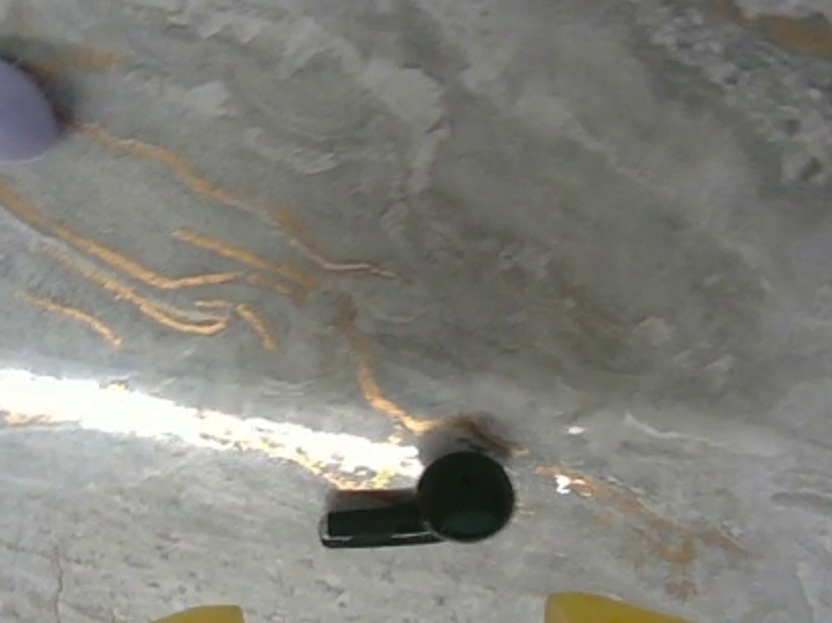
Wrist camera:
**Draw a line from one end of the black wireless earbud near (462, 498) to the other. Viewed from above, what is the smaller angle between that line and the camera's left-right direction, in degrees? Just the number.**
28

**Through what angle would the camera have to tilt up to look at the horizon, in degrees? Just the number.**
73

